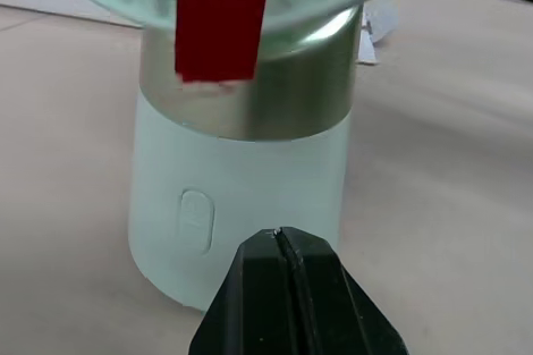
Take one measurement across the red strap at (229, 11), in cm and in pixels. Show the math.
Real span ≈ 1.2 cm
Edges: (177, 10), (264, 13)
Span in pixels = √((264 − 177)² + (13 − 10)²) = 87 px
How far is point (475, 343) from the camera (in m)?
0.147
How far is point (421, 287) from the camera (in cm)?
16.3
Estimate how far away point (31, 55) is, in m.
0.269
